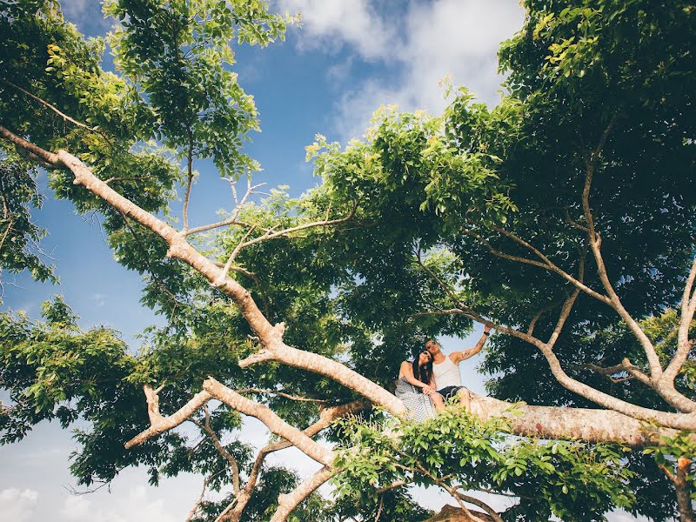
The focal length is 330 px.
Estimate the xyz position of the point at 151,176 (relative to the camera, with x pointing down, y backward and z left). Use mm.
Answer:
(-2191, -8323, 5073)

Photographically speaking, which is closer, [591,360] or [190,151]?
[190,151]

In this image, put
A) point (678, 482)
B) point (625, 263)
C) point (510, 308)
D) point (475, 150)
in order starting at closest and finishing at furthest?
point (678, 482)
point (475, 150)
point (625, 263)
point (510, 308)

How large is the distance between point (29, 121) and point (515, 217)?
10995 millimetres

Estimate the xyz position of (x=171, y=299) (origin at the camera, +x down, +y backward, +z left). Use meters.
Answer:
(1.07, -8.91, 4.87)

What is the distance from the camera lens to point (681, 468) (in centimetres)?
400

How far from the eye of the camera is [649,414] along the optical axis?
16.2 feet

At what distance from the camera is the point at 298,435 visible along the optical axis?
665 centimetres

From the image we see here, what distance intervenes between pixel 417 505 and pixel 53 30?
1333cm

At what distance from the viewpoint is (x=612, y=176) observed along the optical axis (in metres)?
6.58

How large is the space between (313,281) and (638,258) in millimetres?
7408

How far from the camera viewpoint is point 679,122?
5727 millimetres

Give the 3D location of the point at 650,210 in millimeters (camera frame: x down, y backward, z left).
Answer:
(-1002, -6702, -6051)

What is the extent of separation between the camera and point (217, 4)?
20.5ft

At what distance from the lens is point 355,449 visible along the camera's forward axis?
5004mm

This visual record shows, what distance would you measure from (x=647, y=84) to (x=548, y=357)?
464cm

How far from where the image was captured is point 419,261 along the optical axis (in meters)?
7.81

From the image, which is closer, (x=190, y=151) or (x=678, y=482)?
(x=678, y=482)

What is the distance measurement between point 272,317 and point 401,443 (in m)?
5.84

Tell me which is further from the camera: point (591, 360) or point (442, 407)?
point (591, 360)

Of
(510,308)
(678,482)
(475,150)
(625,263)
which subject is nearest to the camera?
(678,482)

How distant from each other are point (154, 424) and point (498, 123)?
9.83 meters

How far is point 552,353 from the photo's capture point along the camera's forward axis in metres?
6.25
